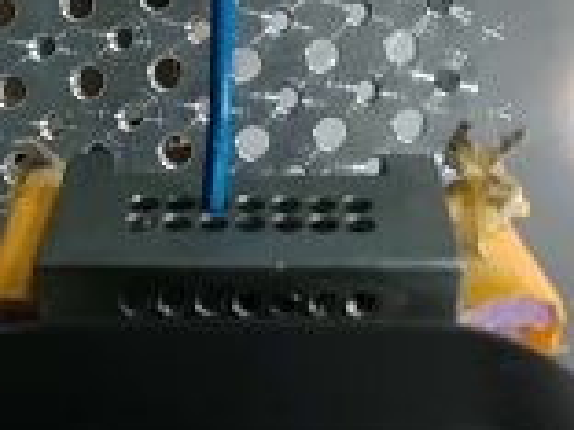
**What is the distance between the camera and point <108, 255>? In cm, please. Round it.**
10 centimetres

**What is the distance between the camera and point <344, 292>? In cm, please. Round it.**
11 centimetres

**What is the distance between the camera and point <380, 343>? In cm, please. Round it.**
9 centimetres

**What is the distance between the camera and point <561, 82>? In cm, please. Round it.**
29 centimetres

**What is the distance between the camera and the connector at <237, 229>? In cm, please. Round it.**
11 centimetres

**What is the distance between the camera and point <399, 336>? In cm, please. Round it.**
9 centimetres

